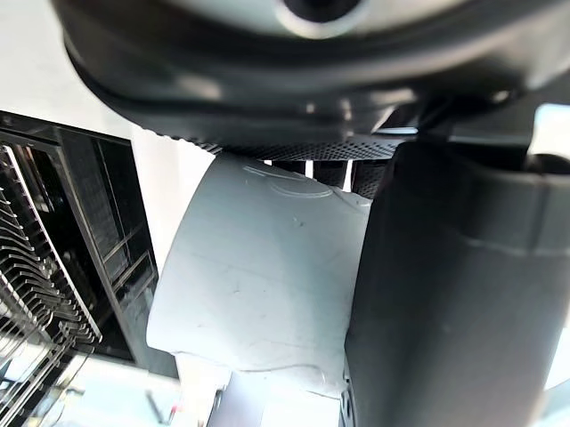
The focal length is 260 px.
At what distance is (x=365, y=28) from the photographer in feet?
0.148

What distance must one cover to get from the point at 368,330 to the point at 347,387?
0.021 metres

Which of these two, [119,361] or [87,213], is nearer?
[87,213]

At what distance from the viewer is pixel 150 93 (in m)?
0.063

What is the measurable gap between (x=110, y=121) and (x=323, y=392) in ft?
0.809

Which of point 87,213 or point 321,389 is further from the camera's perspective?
point 87,213

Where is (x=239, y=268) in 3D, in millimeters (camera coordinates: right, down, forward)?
(-17, 12, 76)

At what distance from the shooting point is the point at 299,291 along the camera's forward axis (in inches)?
2.98

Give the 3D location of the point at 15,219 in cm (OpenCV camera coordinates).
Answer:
(-39.8, -1.1, 37.0)

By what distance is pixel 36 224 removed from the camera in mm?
370

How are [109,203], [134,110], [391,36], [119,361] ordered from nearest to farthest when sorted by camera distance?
[391,36] → [134,110] → [109,203] → [119,361]

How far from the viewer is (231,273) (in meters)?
0.076

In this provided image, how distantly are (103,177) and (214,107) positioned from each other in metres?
0.279

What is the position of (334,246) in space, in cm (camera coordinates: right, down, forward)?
(1.1, 0.6, 7.9)

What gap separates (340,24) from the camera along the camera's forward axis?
4.5 cm

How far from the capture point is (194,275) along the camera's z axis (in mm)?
76

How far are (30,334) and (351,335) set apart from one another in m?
0.743

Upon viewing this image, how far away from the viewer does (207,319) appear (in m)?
0.075

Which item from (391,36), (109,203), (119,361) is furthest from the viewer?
(119,361)

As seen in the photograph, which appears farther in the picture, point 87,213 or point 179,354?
point 87,213

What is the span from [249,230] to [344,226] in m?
0.029

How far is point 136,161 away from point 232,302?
0.638ft

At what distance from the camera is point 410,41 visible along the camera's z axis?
0.046 m
